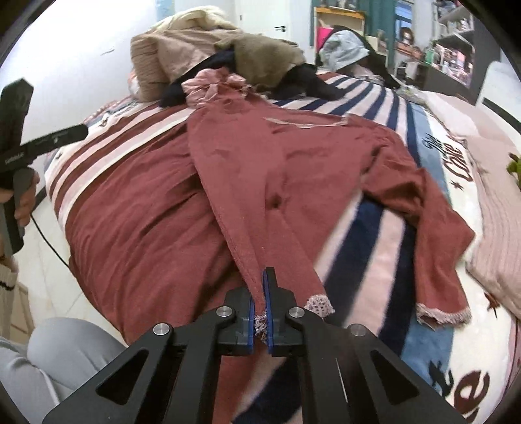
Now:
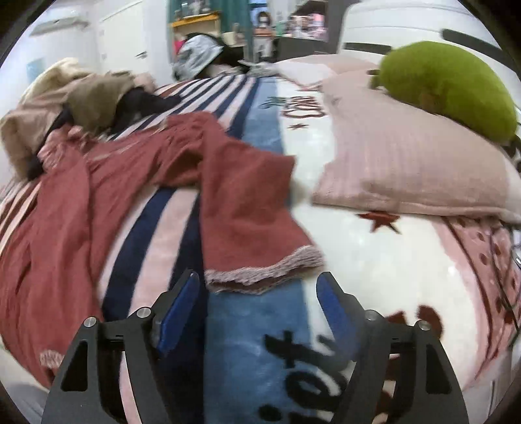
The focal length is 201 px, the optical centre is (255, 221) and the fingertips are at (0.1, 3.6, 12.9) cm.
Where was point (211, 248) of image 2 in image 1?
[422, 284]
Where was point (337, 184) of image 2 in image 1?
[484, 265]
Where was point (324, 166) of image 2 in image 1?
[477, 242]
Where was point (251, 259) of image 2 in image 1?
[442, 303]
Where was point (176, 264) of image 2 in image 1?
[393, 288]
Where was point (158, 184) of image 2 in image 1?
[362, 190]
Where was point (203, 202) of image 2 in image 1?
[420, 240]
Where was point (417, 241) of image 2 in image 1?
[501, 328]
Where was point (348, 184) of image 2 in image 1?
[488, 268]
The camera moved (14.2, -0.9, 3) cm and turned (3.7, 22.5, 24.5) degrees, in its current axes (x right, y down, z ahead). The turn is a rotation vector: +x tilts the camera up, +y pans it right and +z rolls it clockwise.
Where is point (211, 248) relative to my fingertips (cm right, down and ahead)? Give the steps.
Match in image 1: (422, 284)
Lens distortion: too large to triangulate
Estimated depth ≈ 15.4 cm
Right of the camera = (x - centre x) · depth / focal length = (211 - 255) · 15.4 / 201 = -3.4 cm
Down from the camera = (y - centre y) · depth / focal length = (248 - 221) · 15.4 / 201 = 2.1 cm
Offset = (right, down, depth) - fingertips = (-3.4, 2.1, 15.4) - (0.1, 3.6, 12.9) = (-3.5, -1.5, 2.5) cm
Would closing now pinch that exact spot? no
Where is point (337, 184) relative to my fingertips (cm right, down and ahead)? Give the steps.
Match in image 1: (484, 265)
Lens distortion: too large to triangulate
Estimated depth ≈ 19.5 cm
Right of the camera ≈ 8.6 cm
Down from the camera ≈ -3.9 cm
Offset = (right, down, depth) - fingertips = (8.6, -3.9, 19.5) - (0.1, 3.6, 12.9) = (8.5, -7.5, 6.6) cm
Would closing now pinch that exact spot? no
